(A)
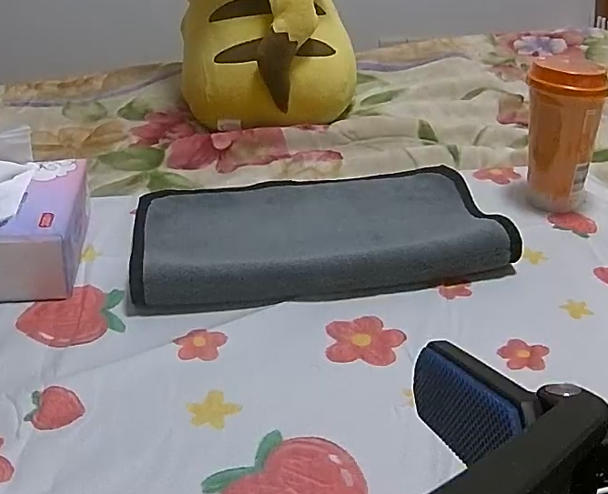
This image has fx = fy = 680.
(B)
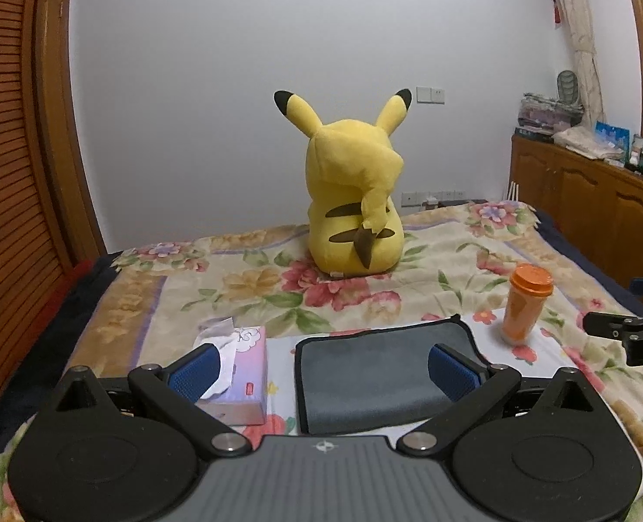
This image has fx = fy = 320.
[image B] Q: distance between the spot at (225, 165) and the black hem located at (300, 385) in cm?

about 139.0 centimetres

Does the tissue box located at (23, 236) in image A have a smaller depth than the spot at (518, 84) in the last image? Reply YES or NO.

YES

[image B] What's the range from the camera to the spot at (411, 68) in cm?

about 144.4 centimetres

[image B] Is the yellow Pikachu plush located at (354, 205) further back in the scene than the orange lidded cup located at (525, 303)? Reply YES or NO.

YES

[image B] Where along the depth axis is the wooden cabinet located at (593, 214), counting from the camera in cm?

about 111.9 centimetres

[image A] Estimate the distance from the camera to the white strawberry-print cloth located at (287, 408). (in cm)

about 38.5 centimetres

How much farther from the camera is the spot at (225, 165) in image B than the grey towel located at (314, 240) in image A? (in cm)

102.8 centimetres

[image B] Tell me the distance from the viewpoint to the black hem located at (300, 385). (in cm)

about 44.0 centimetres

